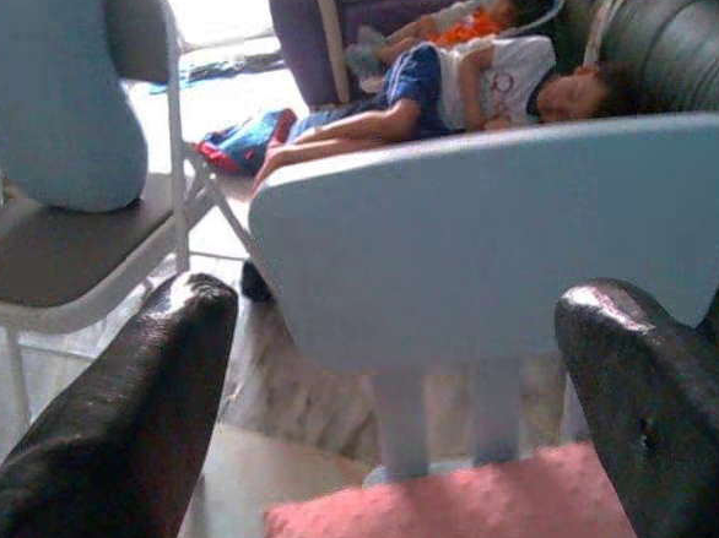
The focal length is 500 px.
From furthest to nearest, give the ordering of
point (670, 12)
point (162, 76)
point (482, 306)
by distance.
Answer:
point (670, 12), point (162, 76), point (482, 306)

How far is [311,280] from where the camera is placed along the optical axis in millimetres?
384

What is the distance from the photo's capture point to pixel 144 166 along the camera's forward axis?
0.789 metres

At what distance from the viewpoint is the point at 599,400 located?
8.8 cm

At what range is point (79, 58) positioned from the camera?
2.282ft

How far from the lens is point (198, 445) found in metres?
0.083

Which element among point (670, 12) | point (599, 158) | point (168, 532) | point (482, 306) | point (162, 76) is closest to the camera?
point (168, 532)

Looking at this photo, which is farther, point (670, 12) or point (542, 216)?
point (670, 12)

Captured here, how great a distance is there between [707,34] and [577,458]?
3.032 ft

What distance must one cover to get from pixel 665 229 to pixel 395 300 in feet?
0.667

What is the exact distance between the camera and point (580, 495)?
16.08 inches

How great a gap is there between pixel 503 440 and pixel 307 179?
30.8 cm

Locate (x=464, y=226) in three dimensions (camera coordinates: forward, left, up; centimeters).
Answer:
(36.0, -7.5, 3.1)

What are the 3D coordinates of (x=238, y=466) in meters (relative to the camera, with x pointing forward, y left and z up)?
(0.878, 0.212, -0.347)

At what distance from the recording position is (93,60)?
2.308 feet

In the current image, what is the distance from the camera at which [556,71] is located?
1.112m

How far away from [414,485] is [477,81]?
3.052ft

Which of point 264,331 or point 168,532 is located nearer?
point 168,532

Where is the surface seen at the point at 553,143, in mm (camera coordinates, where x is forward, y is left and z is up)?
(334, -130, 83)

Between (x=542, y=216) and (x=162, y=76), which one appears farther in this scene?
(x=162, y=76)

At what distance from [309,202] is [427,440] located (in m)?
0.260

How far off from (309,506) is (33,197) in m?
0.687

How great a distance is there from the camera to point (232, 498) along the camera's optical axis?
83.9 centimetres
